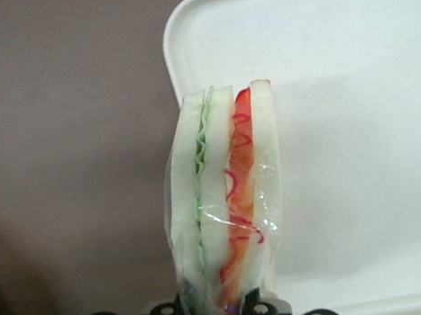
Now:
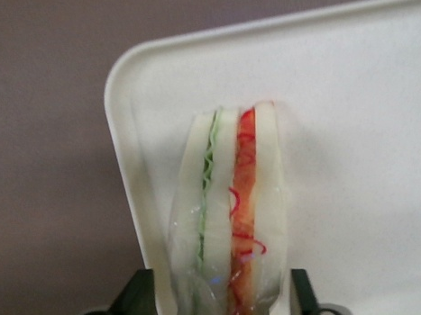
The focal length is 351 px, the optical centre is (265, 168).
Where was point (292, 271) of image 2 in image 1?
on the gripper
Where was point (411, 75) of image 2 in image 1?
out of view
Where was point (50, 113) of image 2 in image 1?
[117, 68]
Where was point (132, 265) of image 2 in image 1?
hidden
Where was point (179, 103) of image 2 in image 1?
[228, 47]
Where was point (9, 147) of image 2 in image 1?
[83, 102]
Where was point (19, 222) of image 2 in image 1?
[95, 168]
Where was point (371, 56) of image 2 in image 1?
out of view
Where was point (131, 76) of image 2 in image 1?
[185, 28]
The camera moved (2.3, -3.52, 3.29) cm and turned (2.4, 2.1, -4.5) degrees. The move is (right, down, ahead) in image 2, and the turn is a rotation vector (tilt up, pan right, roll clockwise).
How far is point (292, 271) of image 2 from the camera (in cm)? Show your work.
Same point in image 1: it moves with the camera, so can't triangulate
Depth ≈ 15.2 cm
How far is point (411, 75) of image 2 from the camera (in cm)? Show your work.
Same point in image 1: out of view, so can't triangulate
Depth ≈ 19.4 cm
